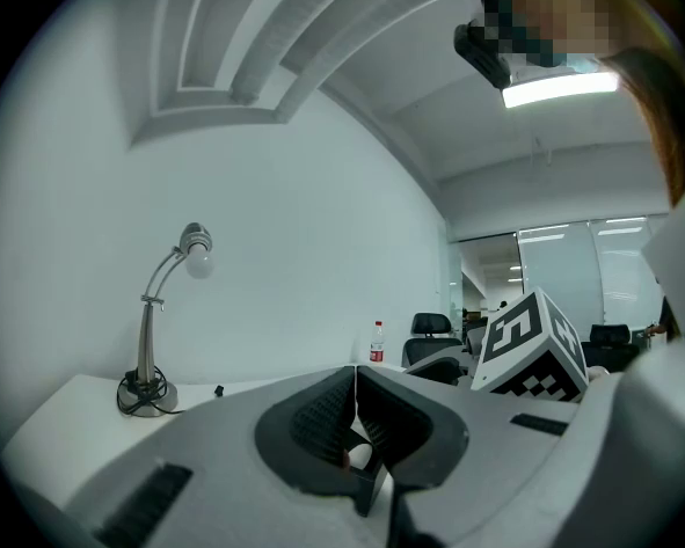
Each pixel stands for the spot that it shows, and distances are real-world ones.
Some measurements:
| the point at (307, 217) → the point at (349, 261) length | 0.29 m |
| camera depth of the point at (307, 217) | 0.74 m |
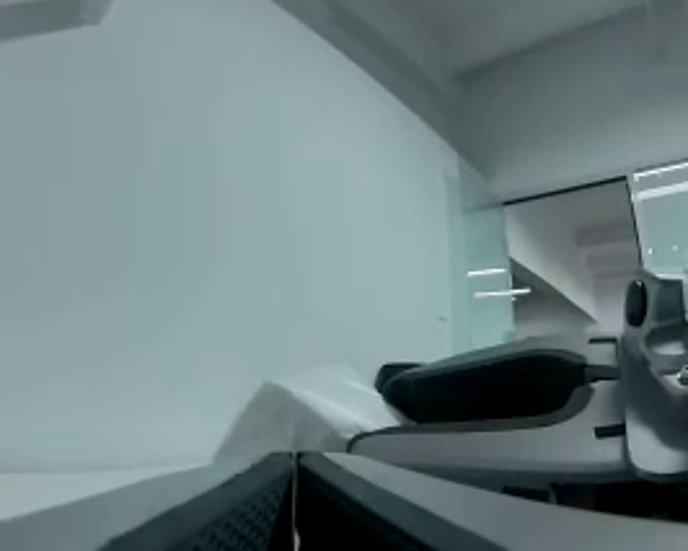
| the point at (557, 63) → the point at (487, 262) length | 1.58 m |
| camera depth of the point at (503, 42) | 2.57 m |
